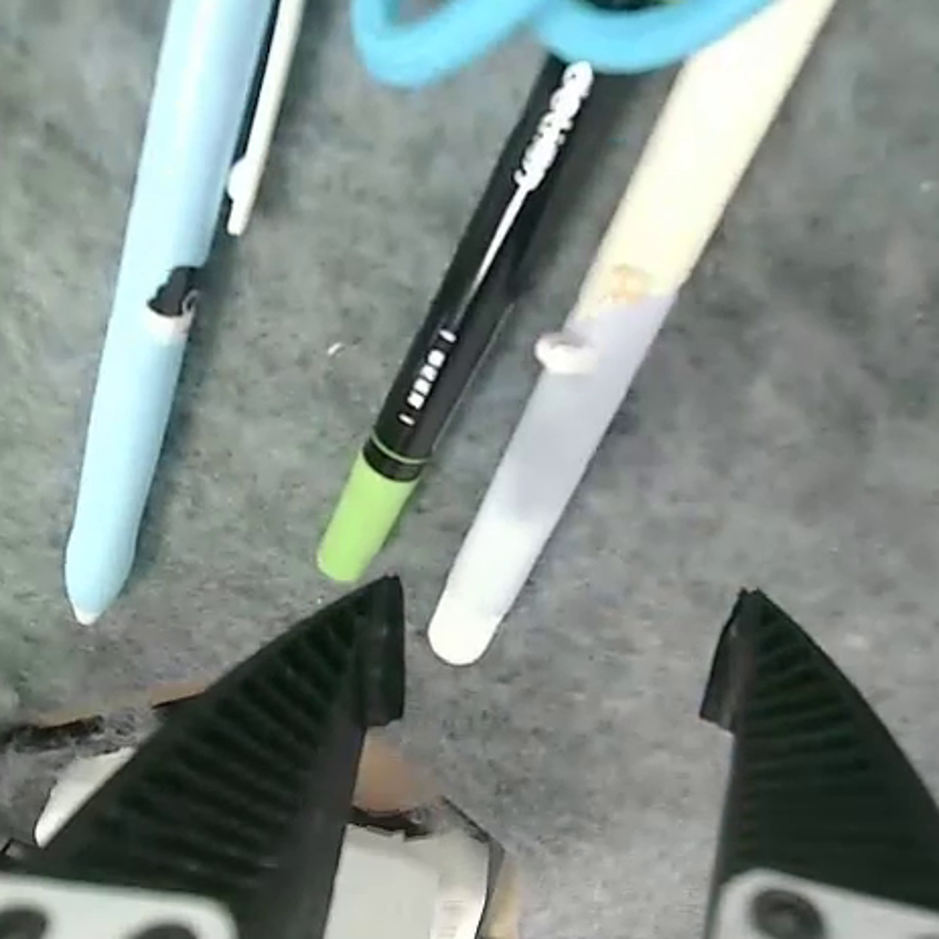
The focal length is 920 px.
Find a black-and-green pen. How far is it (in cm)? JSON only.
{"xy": [455, 343], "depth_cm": 13.9}
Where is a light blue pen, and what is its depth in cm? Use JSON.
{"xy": [171, 262], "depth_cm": 13.1}
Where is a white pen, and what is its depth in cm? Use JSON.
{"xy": [627, 323], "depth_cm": 13.5}
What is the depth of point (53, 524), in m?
0.172
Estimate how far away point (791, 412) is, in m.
0.145
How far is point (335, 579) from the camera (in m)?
0.171
